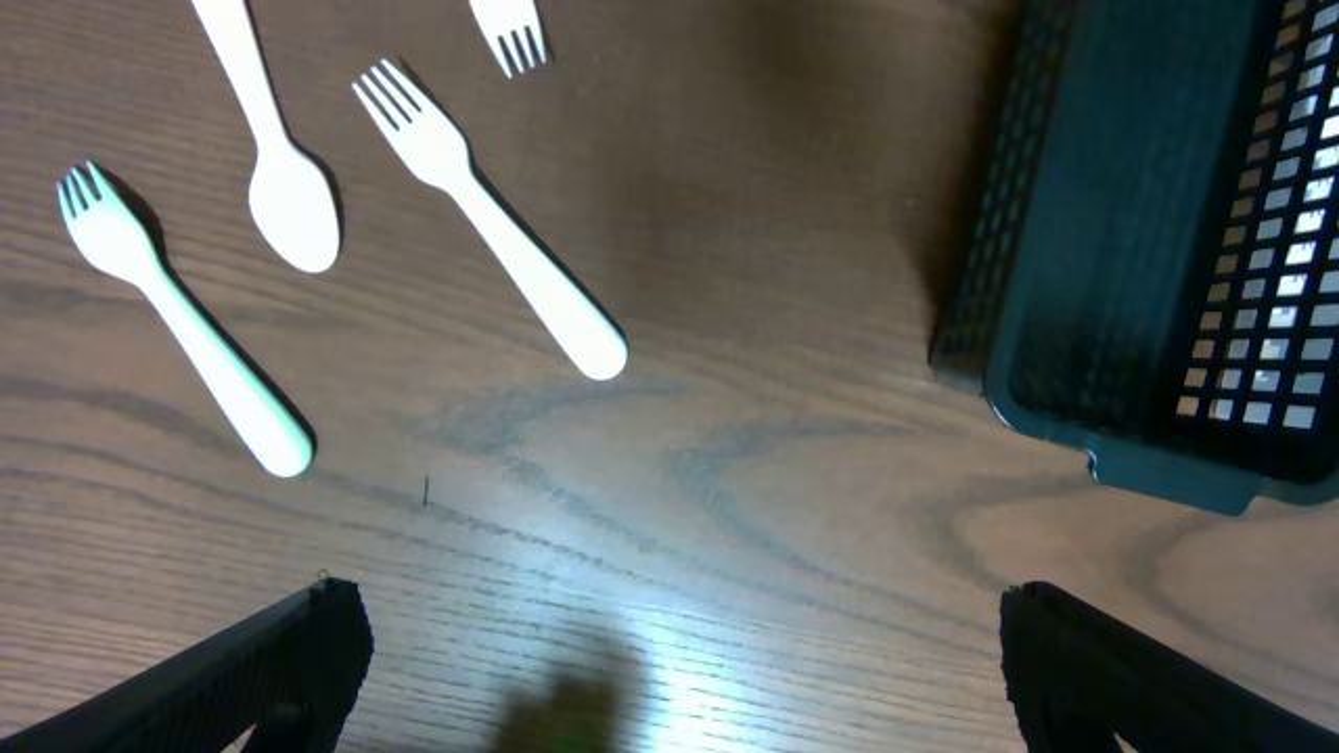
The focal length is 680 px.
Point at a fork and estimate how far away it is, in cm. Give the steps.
Location: (105, 229)
Endpoints: (65, 180), (297, 474)
Size in the image = sqrt((297 - 65)^2 + (474 - 180)^2) = 375 px
True size: about 15.7 cm
Depth = focal length * true size / size in the image = 680 * 15.7 / 375 = 28.5 cm
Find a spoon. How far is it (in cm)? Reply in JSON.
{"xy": [296, 216], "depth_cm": 28.7}
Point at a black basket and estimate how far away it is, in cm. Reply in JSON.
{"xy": [1141, 321], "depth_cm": 29.8}
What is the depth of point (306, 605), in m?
0.09
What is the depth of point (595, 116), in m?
0.29
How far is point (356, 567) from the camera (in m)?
0.29
